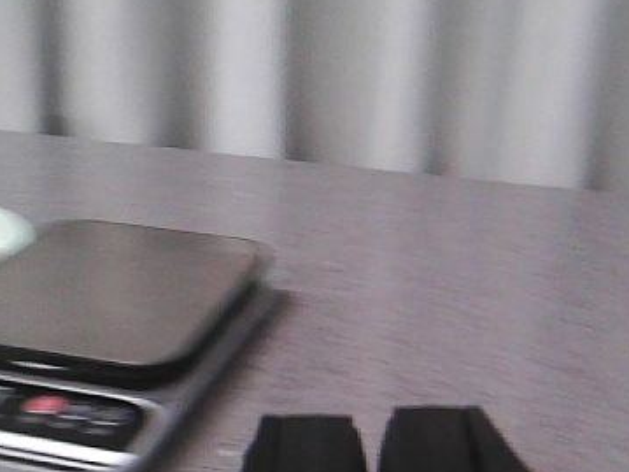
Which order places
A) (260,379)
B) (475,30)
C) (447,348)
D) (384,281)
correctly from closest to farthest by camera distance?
(260,379), (447,348), (384,281), (475,30)

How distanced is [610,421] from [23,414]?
26.1 centimetres

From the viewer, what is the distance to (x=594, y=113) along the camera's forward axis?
2.330 ft

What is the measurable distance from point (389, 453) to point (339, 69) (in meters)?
0.695

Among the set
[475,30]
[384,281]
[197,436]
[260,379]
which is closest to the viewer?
[197,436]

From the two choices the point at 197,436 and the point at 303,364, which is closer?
the point at 197,436

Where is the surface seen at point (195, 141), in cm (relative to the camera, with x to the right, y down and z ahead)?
(-11.4, -9.1, 83.2)

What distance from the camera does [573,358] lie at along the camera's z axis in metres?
0.452

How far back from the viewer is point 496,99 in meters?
0.733

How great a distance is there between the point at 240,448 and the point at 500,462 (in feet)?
0.972

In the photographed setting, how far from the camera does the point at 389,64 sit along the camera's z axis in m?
0.730

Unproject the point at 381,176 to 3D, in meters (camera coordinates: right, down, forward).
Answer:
(0.057, -0.051, 0.731)

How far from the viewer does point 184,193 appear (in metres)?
0.682

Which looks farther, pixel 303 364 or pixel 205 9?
pixel 205 9

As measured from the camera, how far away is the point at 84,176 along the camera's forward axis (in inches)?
28.23

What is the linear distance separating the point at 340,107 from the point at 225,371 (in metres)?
0.398

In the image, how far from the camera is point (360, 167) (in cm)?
75.0

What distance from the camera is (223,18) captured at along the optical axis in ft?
2.501

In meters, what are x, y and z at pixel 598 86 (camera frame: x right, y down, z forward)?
(0.233, -0.122, 0.701)

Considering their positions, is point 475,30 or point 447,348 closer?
point 447,348

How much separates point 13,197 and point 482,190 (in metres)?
0.367

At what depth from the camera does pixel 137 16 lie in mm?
776

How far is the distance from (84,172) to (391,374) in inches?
15.37
